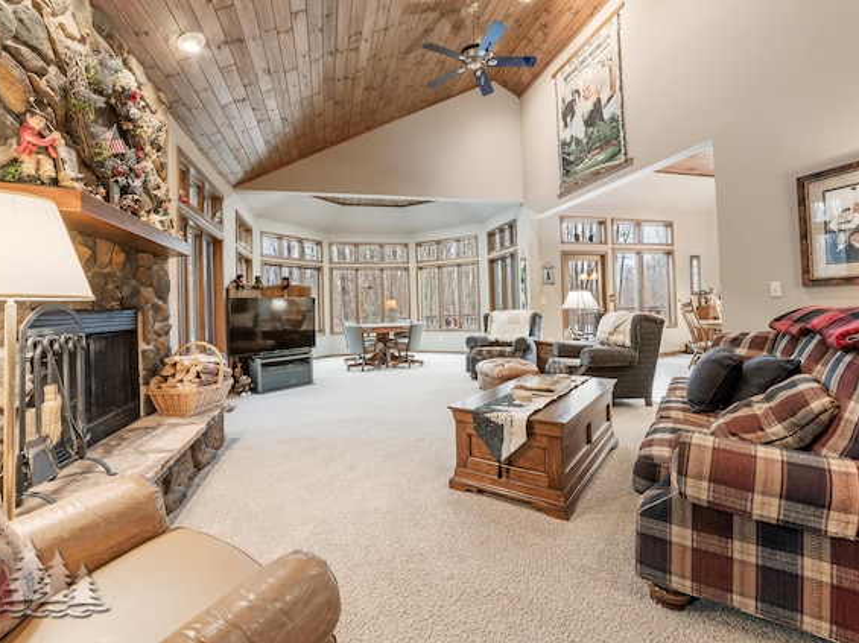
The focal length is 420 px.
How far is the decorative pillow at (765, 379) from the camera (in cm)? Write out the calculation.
Edge pixels: (734, 391), (801, 367)
Actual size ≈ 33.9 cm
Apparent size = √((801 - 734)² + (391 - 367)²) = 71 px
Distance = focal length · actual size / apparent size = 420 · 33.9 / 71 = 200.5 cm
